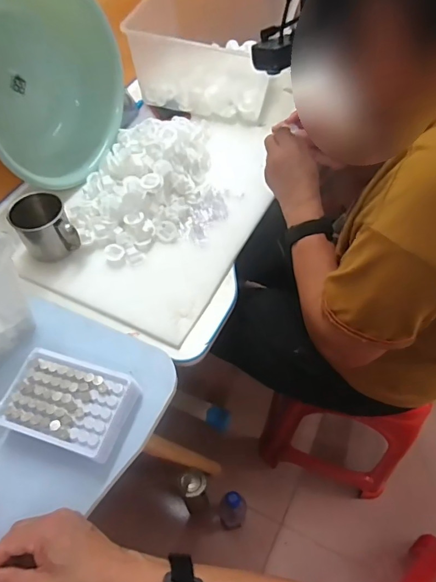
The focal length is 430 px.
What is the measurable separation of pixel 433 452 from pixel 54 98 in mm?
1294

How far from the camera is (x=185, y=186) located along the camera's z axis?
0.780 meters

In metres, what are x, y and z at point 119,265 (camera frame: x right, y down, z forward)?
(-0.157, -0.038, 0.699)

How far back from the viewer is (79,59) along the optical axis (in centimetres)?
81.2

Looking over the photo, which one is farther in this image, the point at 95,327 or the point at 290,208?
the point at 290,208

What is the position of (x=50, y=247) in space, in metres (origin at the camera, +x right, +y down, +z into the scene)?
(-0.263, -0.066, 0.693)

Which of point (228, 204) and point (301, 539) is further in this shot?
point (301, 539)

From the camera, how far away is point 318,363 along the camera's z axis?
0.687 metres

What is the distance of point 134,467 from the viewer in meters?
1.055

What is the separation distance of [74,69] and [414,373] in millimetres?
767

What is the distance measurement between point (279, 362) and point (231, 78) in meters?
0.577

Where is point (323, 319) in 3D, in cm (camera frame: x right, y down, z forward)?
(13.6, 3.8, 56.0)

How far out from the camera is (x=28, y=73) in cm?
77.4

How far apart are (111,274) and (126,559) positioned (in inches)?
16.61

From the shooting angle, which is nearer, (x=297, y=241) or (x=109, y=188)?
(x=297, y=241)

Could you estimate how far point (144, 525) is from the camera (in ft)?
3.382

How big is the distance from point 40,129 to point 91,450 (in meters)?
0.610

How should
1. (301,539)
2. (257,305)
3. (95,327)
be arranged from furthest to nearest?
(301,539) → (257,305) → (95,327)

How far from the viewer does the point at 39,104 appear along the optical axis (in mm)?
799

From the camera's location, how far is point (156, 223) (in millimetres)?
734

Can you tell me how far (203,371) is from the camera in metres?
1.197

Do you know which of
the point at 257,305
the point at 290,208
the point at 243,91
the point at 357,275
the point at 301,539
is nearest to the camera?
the point at 357,275

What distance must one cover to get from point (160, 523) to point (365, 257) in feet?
2.946
